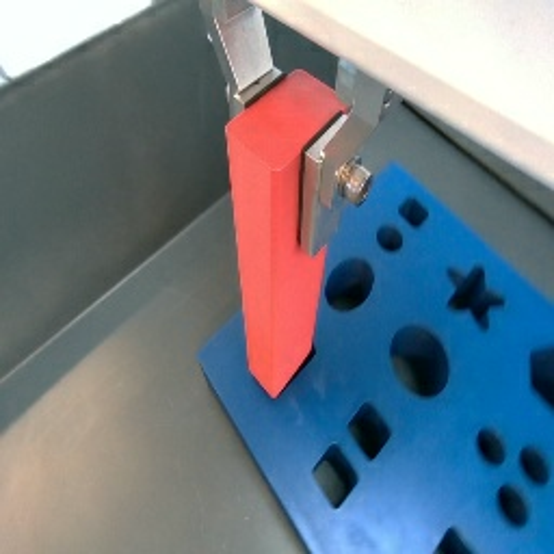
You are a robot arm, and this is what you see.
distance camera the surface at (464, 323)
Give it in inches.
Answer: ~10.0 in
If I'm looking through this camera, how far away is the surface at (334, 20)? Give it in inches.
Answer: ~3.2 in
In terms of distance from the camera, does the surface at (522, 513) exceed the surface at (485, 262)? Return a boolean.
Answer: false
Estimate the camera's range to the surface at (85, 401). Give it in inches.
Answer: ~11.2 in
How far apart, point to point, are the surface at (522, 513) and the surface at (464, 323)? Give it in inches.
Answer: ~3.8 in
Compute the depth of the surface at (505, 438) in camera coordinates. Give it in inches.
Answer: ~8.7 in
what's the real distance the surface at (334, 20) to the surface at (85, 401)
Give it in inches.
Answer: ~11.6 in
